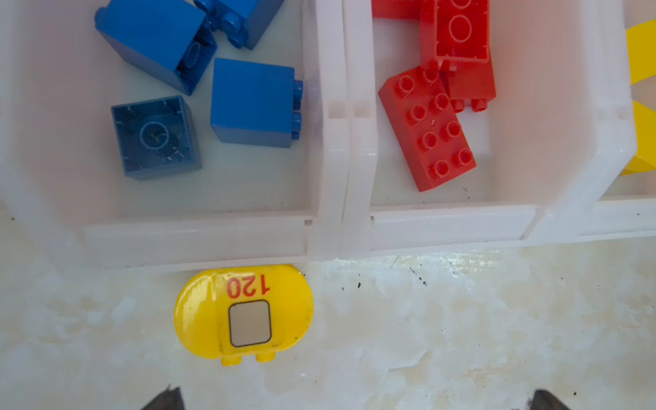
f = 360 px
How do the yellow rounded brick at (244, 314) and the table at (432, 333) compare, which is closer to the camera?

yellow rounded brick

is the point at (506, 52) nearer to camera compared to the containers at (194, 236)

Nope

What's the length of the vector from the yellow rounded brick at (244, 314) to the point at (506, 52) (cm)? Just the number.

19.9

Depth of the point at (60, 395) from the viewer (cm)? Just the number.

18.8

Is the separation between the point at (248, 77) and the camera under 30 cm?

Yep

